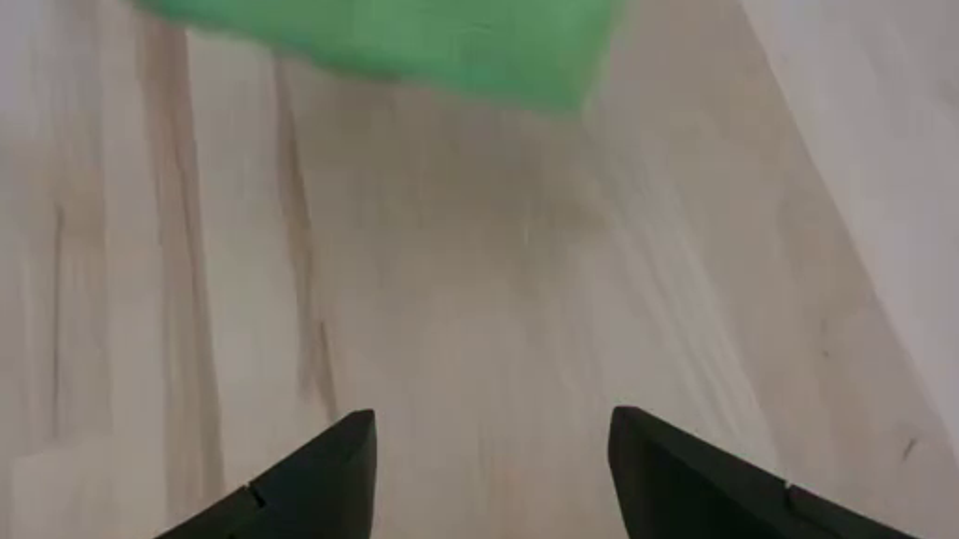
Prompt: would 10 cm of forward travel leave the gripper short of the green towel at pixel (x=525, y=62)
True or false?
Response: true

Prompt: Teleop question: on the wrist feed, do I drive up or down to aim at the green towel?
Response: up

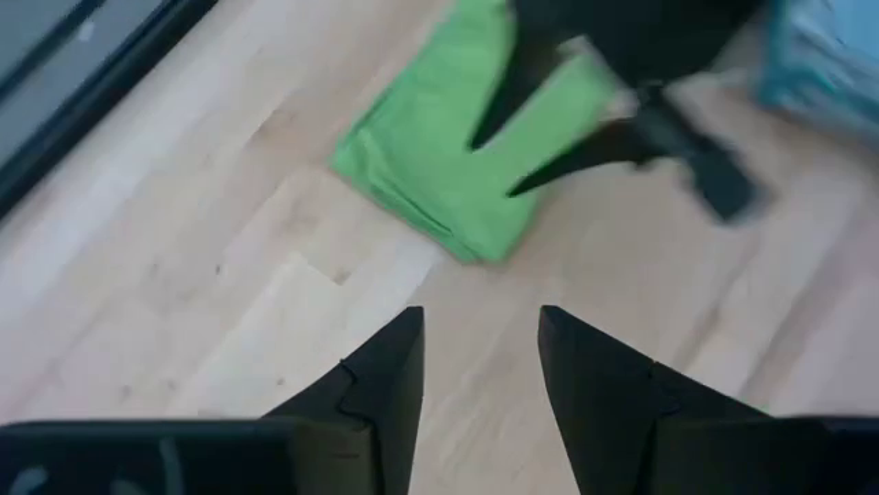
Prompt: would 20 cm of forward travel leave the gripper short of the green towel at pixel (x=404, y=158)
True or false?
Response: true

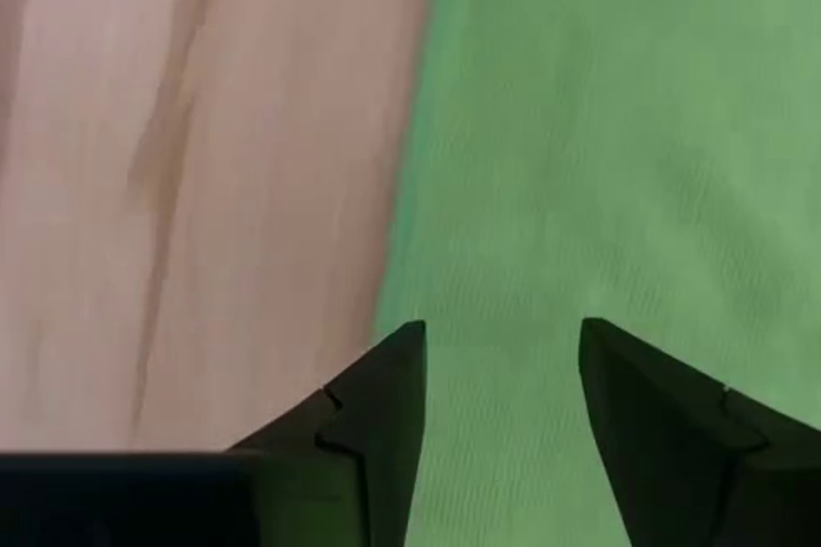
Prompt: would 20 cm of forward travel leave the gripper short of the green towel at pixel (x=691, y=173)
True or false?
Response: false

